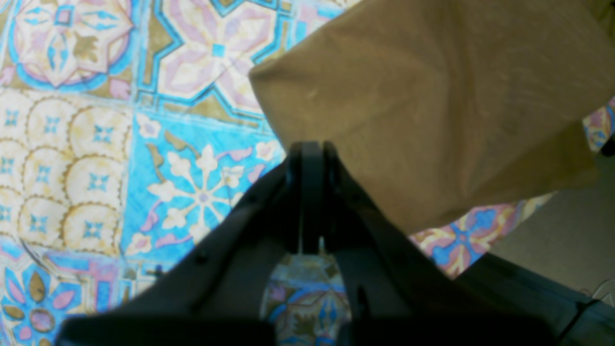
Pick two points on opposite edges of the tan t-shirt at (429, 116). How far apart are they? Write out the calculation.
True span ≈ 22.1 cm
Endpoints: (266, 116), (584, 116)
Apparent span = 584 − 266 = 318 px
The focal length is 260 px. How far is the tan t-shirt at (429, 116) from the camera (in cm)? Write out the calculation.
Depth = focal length × true span ÷ apparent span = 260 × 22.1 ÷ 318 = 18.1 cm
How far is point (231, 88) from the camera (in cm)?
16.1
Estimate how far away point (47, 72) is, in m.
0.147
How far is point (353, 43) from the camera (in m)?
0.160
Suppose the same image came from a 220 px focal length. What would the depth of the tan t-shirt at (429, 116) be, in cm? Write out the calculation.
Depth = focal length × true span ÷ apparent span = 220 × 22.1 ÷ 318 = 15.3 cm
